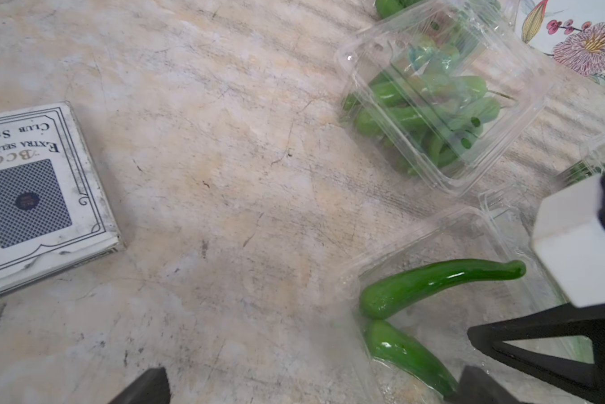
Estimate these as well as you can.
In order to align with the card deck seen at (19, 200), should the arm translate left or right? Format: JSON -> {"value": "left"}
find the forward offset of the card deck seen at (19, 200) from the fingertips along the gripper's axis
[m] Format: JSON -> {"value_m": 0.076}
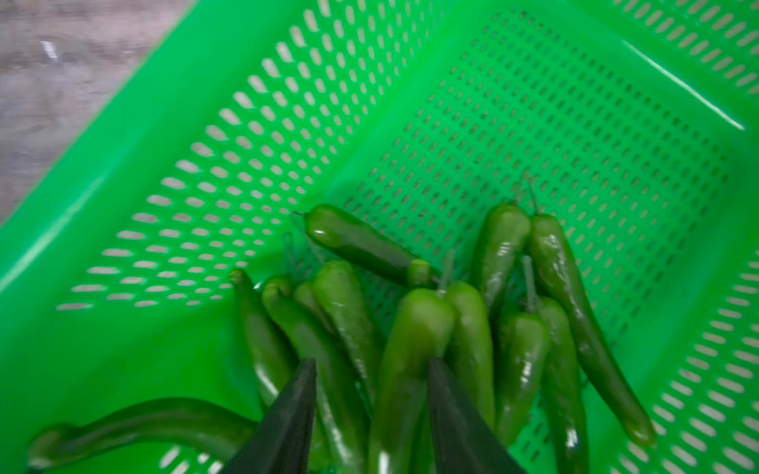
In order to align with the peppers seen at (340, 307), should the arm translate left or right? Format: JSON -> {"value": "left"}
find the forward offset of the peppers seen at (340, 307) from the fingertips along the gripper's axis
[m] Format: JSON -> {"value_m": 0.028}
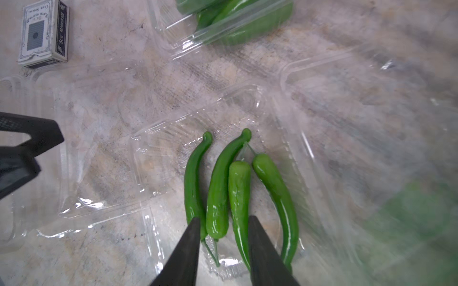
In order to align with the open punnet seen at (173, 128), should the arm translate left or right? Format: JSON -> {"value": "left"}
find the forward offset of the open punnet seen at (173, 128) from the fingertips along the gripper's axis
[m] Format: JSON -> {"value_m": 0.116}
